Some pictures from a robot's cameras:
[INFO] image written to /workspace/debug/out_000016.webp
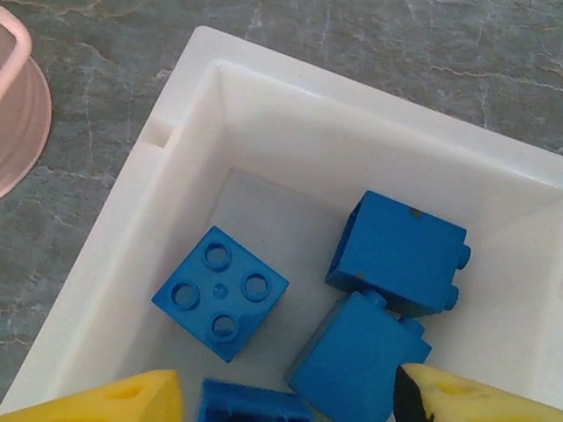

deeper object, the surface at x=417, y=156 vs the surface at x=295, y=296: The surface at x=295, y=296
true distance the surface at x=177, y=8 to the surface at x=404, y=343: 7.2 in
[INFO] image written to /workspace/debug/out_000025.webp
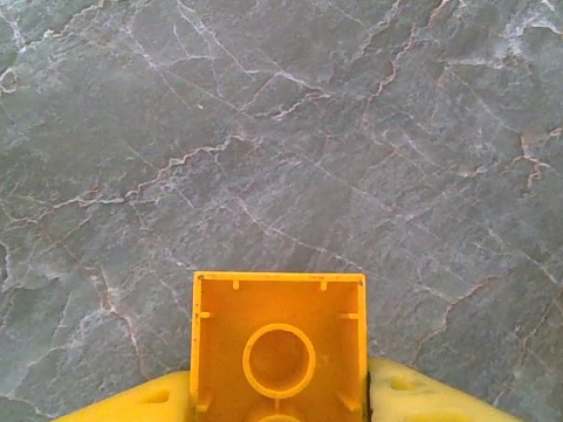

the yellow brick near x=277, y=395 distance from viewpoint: 3.2 in
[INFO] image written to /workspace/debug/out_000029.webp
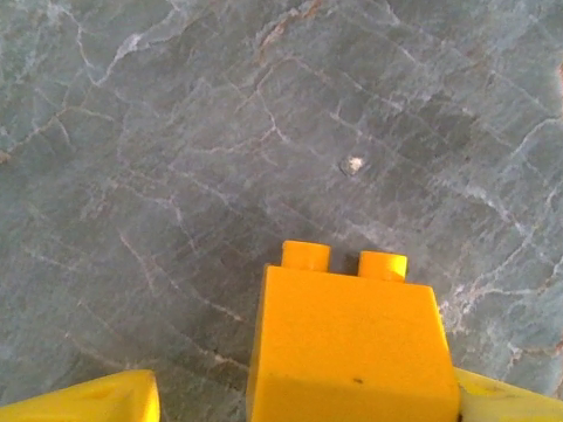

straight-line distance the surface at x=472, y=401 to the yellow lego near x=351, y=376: 0.8 in
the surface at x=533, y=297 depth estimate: 4.1 in
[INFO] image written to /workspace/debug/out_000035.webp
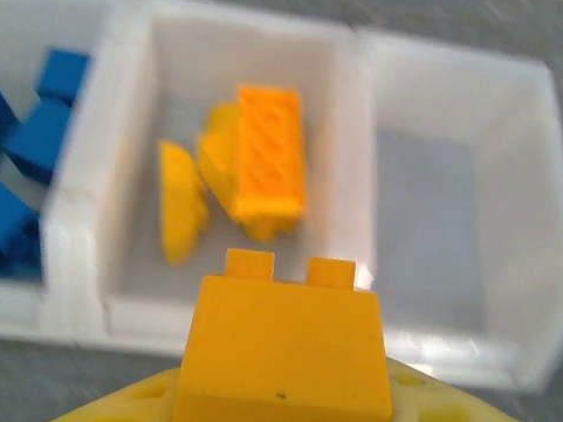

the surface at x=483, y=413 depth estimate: 2.7 in
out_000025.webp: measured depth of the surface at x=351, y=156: 4.6 in
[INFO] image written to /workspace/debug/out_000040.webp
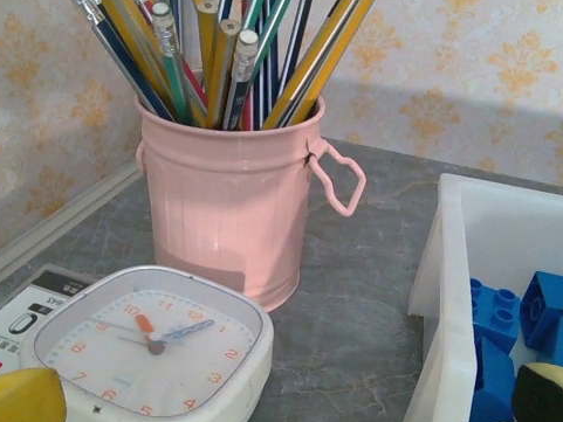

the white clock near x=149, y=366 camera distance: 7.2 in
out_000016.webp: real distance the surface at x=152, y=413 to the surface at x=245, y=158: 4.6 in
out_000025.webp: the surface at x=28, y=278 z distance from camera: 4.2 in
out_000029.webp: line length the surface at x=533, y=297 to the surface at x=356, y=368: 2.1 in
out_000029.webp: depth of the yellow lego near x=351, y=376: 2.9 in
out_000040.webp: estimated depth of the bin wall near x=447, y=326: 6.3 in
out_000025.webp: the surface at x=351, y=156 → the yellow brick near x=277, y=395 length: 2.4 in
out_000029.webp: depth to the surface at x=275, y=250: 3.9 in
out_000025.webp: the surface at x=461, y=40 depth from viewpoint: 4.9 in
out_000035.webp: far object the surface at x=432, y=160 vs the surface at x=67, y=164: The surface at x=432, y=160
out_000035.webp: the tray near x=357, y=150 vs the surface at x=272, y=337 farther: The tray near x=357, y=150
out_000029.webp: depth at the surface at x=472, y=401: 2.9 in
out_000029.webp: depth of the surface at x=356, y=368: 3.0 in
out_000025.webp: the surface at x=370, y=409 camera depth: 3.1 in
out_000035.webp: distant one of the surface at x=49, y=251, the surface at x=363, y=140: The surface at x=363, y=140
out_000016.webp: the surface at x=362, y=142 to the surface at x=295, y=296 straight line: 2.9 in
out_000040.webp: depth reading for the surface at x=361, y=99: 19.2 in
